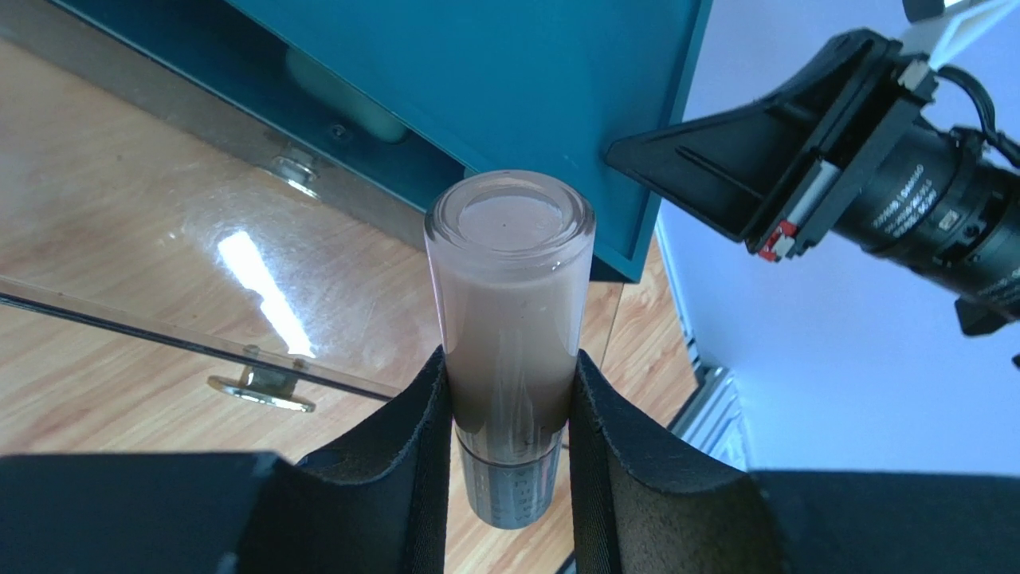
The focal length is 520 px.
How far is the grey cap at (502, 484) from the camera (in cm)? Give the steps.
Actual size ~ 2.7 cm
Edge pixels: (465, 484), (553, 485)
Size in the image = sqrt((553 - 465)**2 + (485 - 484)**2) = 88 px
Distance from the camera = focal length * actual size / size in the image = 520 * 2.7 / 88 = 16.0 cm
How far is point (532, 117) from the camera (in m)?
0.24
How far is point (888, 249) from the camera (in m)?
0.23
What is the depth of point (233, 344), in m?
0.30
